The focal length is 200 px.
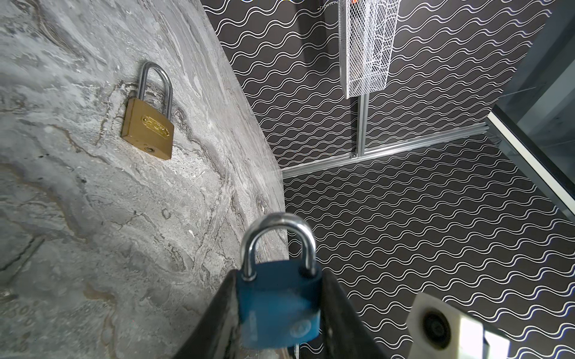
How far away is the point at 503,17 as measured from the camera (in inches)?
22.91

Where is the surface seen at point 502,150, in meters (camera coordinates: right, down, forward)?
(0.896, -0.063, 0.819)

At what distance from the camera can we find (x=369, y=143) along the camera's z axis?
936 mm

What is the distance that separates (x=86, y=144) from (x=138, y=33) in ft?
0.533

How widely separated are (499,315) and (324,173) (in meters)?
0.704

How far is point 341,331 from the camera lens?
2.56 inches

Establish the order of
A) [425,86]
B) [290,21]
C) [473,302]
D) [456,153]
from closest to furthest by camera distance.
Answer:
[290,21] < [473,302] < [425,86] < [456,153]

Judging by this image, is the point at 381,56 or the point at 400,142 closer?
the point at 381,56

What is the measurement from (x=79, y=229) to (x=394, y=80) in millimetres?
849

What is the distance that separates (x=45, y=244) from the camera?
13.3cm

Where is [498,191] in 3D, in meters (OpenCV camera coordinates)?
(0.796, 0.082, 0.742)

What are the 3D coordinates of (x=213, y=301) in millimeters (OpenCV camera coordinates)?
(-24, 43, 70)

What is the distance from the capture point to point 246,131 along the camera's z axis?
58.8 centimetres

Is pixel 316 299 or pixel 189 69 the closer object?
pixel 316 299

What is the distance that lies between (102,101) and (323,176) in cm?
90.3

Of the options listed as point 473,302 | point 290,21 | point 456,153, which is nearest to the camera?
point 290,21

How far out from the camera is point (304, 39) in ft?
1.925

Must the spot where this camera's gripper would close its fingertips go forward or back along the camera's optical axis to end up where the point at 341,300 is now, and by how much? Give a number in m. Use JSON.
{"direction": "back", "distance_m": 0.021}

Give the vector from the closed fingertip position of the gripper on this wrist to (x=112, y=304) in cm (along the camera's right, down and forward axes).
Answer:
(-13.9, 5.4, 7.1)

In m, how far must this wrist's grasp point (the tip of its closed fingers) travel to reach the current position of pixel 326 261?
0.778

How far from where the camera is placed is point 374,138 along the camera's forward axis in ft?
3.007

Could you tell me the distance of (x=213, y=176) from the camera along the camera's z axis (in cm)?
36.1

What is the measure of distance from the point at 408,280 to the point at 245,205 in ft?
2.029

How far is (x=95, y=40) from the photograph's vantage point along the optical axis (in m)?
0.194

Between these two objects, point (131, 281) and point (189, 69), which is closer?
point (131, 281)

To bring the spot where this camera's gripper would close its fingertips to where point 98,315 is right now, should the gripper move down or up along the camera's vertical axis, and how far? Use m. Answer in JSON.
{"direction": "down", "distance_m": 0.055}

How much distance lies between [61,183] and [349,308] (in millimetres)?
205
